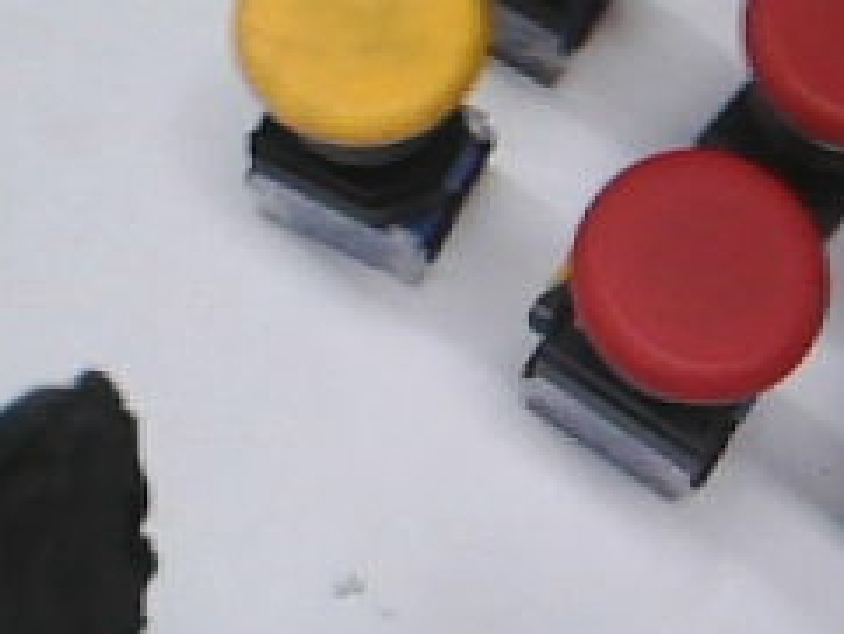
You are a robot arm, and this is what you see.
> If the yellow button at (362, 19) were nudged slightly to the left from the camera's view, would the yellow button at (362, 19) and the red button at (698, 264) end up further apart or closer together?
further apart
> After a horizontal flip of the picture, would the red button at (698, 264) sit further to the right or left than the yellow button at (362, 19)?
left
